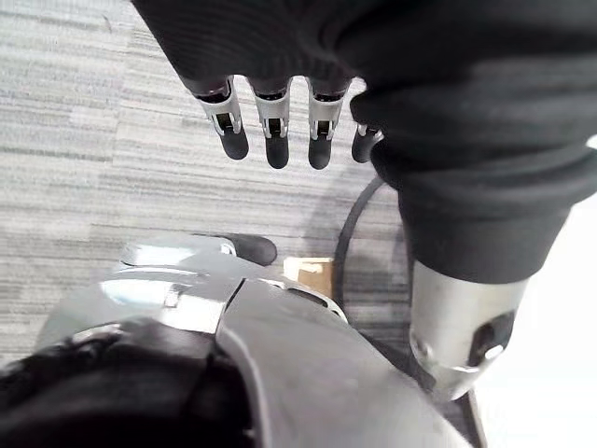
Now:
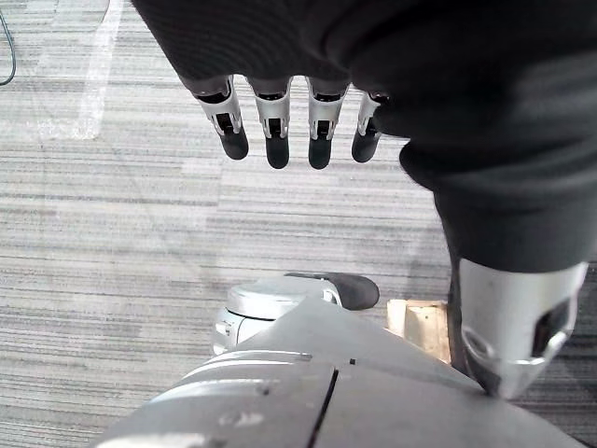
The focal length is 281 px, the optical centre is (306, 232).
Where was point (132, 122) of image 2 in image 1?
[10, 61]
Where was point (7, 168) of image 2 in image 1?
out of view
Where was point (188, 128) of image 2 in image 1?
[79, 73]
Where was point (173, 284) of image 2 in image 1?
[59, 243]
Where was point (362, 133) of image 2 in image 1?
on the gripper
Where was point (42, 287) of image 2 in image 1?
out of view
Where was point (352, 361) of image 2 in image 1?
moved
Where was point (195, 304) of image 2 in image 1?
[86, 263]
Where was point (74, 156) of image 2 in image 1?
out of view
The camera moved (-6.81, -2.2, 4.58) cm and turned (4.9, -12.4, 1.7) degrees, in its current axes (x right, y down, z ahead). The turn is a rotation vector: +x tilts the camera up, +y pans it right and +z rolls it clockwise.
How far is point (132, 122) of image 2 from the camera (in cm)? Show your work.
In image 1: (10, 61)
Lens distortion: too large to triangulate
Depth by eye ≈ 59.7 cm
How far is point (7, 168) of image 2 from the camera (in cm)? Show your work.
In image 1: out of view, so can't triangulate
Depth by eye ≈ 58.5 cm
